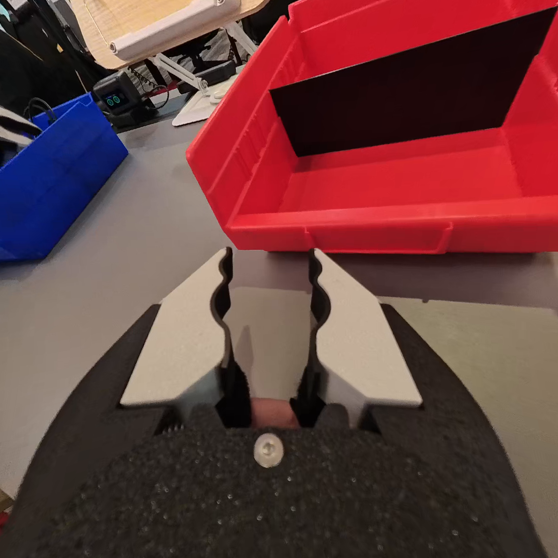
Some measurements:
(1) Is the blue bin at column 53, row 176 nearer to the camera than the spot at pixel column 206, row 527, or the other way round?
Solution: spot at pixel column 206, row 527
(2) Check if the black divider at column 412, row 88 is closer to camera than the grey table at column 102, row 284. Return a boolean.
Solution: True
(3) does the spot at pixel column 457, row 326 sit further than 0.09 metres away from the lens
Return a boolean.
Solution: True
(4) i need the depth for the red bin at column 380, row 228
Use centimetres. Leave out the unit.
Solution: 14.3
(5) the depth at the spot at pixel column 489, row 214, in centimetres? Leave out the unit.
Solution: 12.2
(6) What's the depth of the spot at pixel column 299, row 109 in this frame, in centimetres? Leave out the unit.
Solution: 23.8
